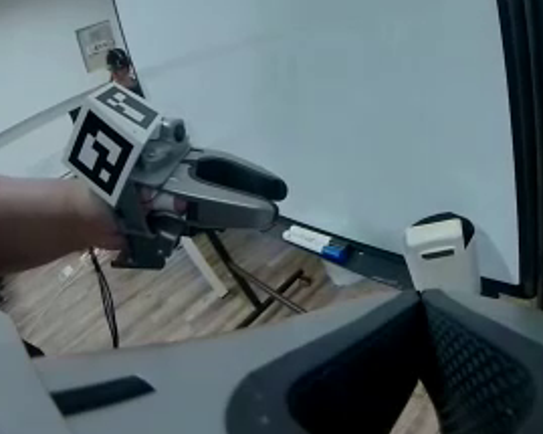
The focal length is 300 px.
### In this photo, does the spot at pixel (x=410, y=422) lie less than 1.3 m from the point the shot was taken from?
yes

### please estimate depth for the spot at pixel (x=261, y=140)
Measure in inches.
~20.9 in

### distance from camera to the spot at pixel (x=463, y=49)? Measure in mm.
~178 mm

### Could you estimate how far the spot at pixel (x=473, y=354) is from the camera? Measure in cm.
~7.1 cm

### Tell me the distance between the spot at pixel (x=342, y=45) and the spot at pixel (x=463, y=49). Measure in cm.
~13.4 cm

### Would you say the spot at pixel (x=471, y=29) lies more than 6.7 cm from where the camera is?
yes

